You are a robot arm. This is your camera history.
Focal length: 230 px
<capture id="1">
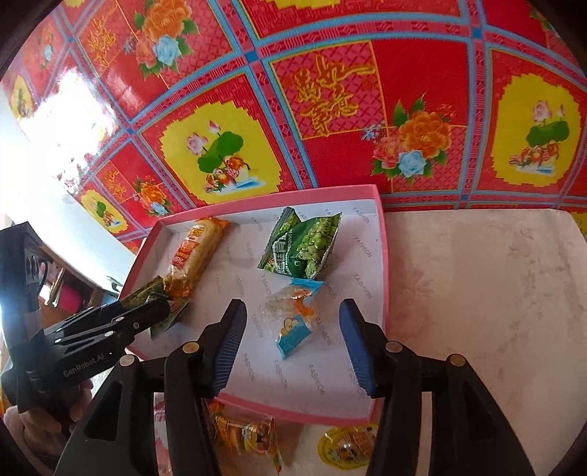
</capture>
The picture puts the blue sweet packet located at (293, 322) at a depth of 13 cm.
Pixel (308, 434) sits 11 cm from the camera.
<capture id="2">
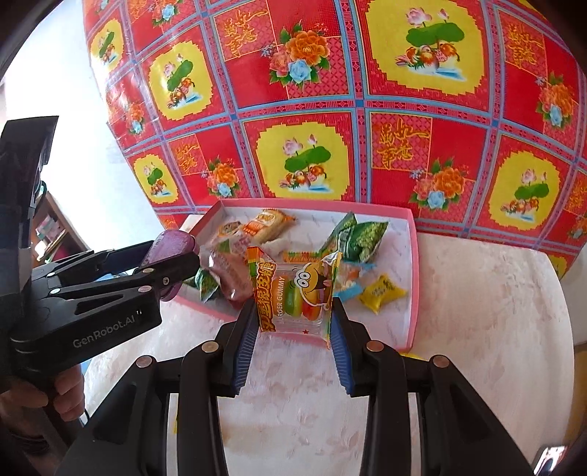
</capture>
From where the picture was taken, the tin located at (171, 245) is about 16 cm away.
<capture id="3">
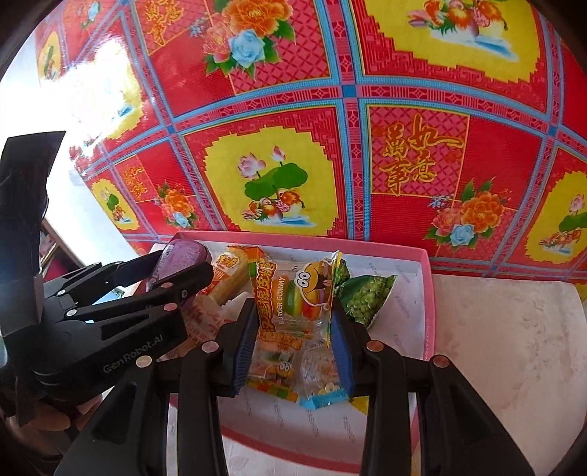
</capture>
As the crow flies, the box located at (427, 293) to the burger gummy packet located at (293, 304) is 11 cm.
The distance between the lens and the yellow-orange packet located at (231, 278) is 21 cm.
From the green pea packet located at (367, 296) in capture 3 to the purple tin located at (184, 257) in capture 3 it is 14 cm.
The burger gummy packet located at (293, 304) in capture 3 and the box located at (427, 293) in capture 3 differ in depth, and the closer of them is the burger gummy packet.
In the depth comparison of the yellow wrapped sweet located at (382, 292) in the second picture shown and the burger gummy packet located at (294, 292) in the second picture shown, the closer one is the burger gummy packet.
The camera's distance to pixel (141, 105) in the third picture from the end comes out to 14 cm.
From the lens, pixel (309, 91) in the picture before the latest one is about 19 cm away.
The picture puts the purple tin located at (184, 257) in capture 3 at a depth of 16 cm.
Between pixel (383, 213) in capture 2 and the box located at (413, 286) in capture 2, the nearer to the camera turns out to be the box located at (413, 286) in capture 2.
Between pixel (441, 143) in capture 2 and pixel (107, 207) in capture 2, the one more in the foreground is pixel (441, 143) in capture 2.
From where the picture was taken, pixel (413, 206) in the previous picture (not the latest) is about 25 cm away.
